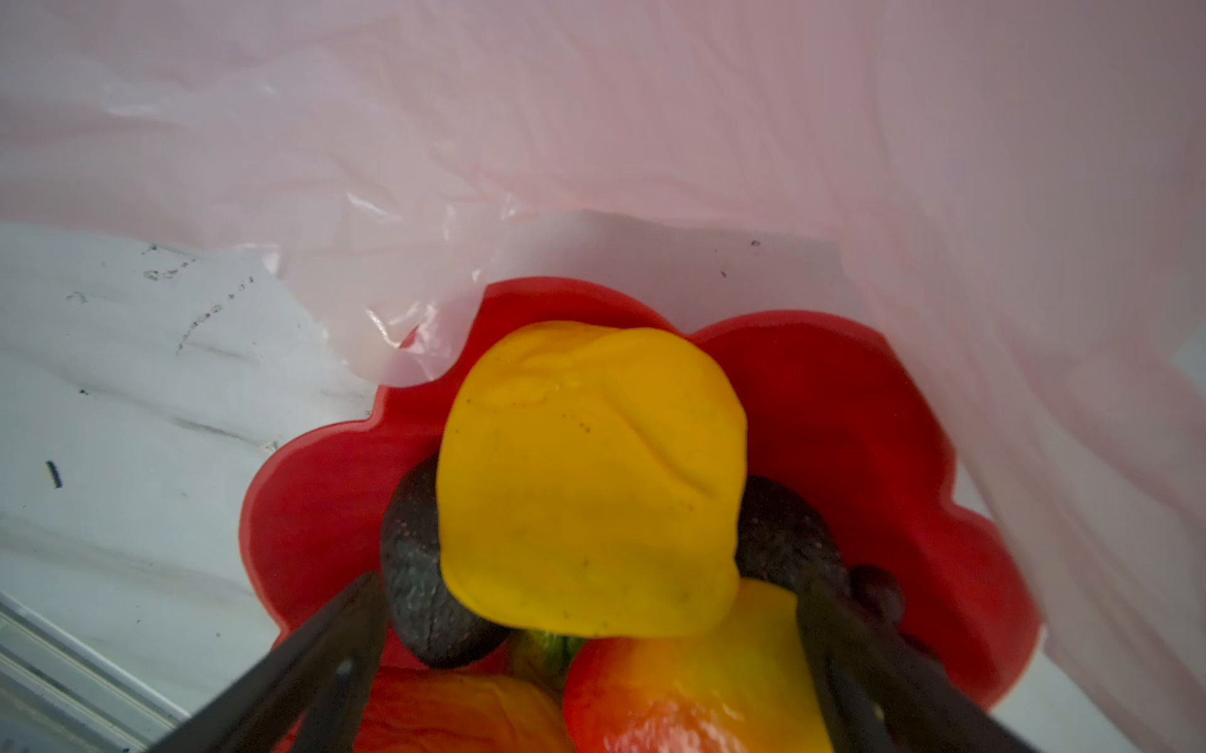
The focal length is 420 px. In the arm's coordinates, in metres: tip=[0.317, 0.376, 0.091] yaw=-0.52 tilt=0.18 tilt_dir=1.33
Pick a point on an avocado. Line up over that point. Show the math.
Avocado: pixel (441, 631)
Spot straight below the gripper: (582, 597)
Offset right in the image: about -0.046 m
Offset up in the image: about -0.042 m
Image right, in the arm's axes = (cos(yaw), sin(yaw)) = (cos(-0.52), sin(-0.52)) = (0.868, -0.497)
Image up, in the arm's axes = (-sin(yaw), cos(yaw)) = (0.497, 0.868)
Move = offset right * image right + offset up * image up = -0.046 * (0.868, -0.497) + (-0.042) * (0.497, 0.868) = (-0.061, -0.014) m
Target = tip + move = (0.317, 0.376) + (-0.061, -0.014) = (0.256, 0.362) m
Length of the move = sqrt((-0.061)^2 + (-0.014)^2) = 0.063 m
Lined up to begin with (within 0.02 m)? 0.063 >= 0.02, so no
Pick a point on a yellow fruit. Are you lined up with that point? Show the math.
Yellow fruit: pixel (592, 472)
Spot straight below the gripper: (582, 597)
Offset right in the image: about 0.002 m
Offset up in the image: about 0.035 m
Image right, in the arm's axes = (cos(yaw), sin(yaw)) = (cos(-0.52), sin(-0.52)) = (0.868, -0.497)
Image up, in the arm's axes = (-sin(yaw), cos(yaw)) = (0.497, 0.868)
Move = offset right * image right + offset up * image up = 0.002 * (0.868, -0.497) + 0.035 * (0.497, 0.868) = (0.019, 0.029) m
Target = tip + move = (0.317, 0.376) + (0.019, 0.029) = (0.336, 0.405) m
Length of the move = sqrt(0.019^2 + 0.029^2) = 0.035 m
Lined up (within 0.02 m)? 0.035 >= 0.02, so no
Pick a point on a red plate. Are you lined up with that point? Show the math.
Red plate: pixel (848, 437)
Spot straight below the gripper: (582, 597)
Offset right in the image: about 0.076 m
Offset up in the image: about 0.020 m
Image right, in the arm's axes = (cos(yaw), sin(yaw)) = (cos(-0.52), sin(-0.52)) = (0.868, -0.497)
Image up, in the arm's axes = (-sin(yaw), cos(yaw)) = (0.497, 0.868)
Move = offset right * image right + offset up * image up = 0.076 * (0.868, -0.497) + 0.020 * (0.497, 0.868) = (0.076, -0.020) m
Target = tip + move = (0.317, 0.376) + (0.076, -0.020) = (0.393, 0.356) m
Length of the move = sqrt(0.076^2 + (-0.020)^2) = 0.079 m
Lined up (within 0.02 m)? 0.079 >= 0.02, so no
